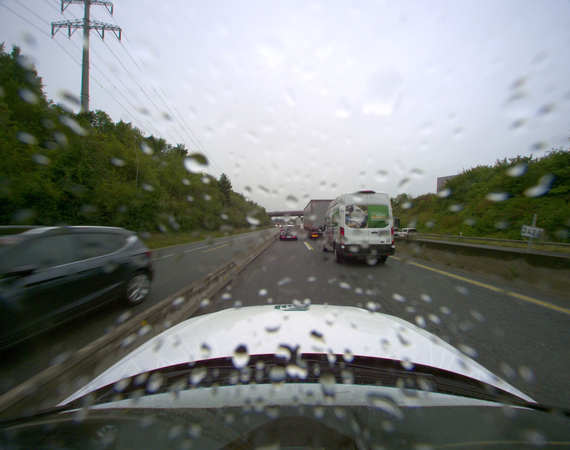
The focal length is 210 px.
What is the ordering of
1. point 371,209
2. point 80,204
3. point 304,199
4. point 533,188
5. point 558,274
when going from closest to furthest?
point 558,274
point 371,209
point 80,204
point 304,199
point 533,188

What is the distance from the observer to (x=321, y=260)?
912cm

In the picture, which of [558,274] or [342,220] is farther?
[342,220]

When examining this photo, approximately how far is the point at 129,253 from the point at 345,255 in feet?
20.0

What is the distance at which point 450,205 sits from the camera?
153 feet

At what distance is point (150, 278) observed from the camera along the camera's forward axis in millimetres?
4469

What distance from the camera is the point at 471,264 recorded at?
23.3ft

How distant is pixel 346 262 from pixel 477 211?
38.0 metres

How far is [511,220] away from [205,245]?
37.7 metres

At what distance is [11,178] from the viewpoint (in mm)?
10637

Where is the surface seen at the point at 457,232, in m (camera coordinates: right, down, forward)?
(27.35, 1.41, 34.64)

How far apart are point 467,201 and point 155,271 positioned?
56.1 meters

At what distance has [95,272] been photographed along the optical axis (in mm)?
3268

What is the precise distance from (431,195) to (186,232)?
63544 millimetres

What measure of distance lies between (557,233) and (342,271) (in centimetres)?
2940

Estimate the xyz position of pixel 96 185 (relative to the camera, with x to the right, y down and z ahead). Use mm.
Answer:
(-12069, -2390, 13368)

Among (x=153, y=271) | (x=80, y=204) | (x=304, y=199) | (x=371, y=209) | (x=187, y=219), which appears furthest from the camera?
(x=187, y=219)

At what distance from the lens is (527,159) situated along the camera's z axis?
35.9m

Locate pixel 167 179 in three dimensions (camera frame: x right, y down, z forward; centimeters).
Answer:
(-1458, -518, 2547)

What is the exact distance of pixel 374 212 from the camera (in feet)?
25.0

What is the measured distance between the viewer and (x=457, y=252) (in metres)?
7.65

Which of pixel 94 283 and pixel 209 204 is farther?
pixel 209 204

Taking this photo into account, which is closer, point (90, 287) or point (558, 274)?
point (90, 287)
